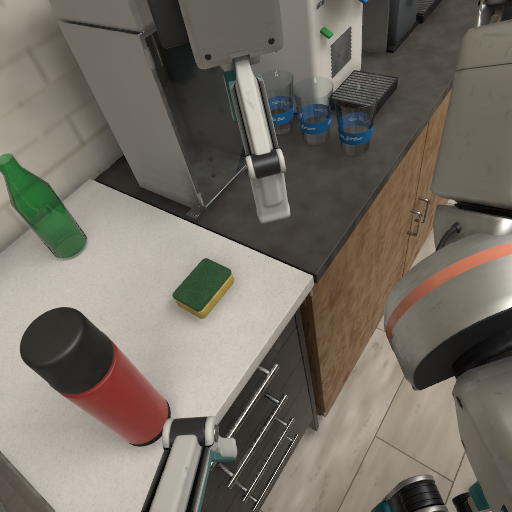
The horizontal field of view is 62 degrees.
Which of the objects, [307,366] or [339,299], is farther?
[307,366]

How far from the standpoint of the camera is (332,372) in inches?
47.83

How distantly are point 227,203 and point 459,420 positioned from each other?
0.627 metres

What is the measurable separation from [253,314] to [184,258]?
0.193 m

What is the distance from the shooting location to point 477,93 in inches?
15.35

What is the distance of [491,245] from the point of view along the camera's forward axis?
37.8 centimetres

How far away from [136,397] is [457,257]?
0.395 metres

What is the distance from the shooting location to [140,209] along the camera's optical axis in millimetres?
922

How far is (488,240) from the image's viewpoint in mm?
382

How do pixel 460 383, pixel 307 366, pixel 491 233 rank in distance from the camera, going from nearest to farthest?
pixel 460 383, pixel 491 233, pixel 307 366

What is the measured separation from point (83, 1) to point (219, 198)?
1.388 feet

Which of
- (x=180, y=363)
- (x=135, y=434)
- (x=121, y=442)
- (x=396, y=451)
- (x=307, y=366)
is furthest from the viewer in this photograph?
(x=396, y=451)

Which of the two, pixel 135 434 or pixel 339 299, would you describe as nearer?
pixel 135 434

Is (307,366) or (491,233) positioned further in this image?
(307,366)

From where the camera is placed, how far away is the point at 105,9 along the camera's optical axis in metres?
0.613

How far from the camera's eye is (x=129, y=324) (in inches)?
28.97

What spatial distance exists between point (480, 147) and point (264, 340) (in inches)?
16.38

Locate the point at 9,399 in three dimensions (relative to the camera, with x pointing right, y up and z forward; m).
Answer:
(-0.398, -0.232, 0.683)

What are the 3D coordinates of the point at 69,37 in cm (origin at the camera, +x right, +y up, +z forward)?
(-31.6, 37.1, 71.7)

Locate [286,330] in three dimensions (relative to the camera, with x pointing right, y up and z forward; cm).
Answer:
(6.1, -14.8, 84.2)

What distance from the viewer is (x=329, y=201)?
85.6 cm

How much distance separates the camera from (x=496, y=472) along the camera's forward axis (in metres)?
0.294

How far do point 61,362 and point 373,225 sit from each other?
30.71 inches
